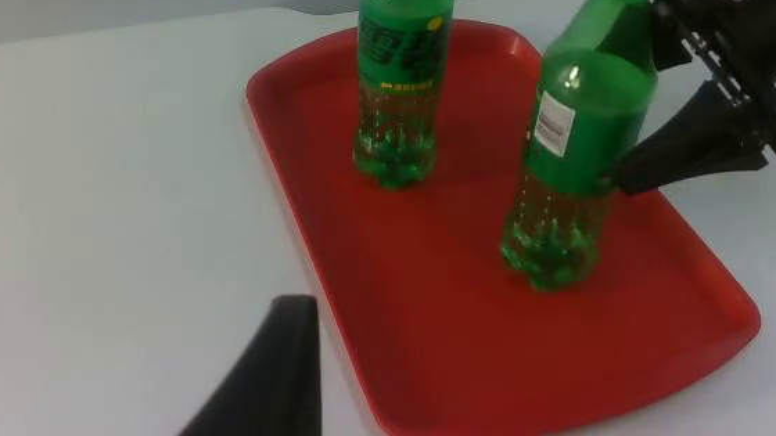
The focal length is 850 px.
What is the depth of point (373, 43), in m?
0.542
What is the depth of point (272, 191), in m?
0.620
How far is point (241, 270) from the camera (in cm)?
56.4
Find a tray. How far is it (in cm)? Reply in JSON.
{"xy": [457, 349], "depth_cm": 52.0}
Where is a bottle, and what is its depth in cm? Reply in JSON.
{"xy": [406, 10], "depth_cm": 51.8}
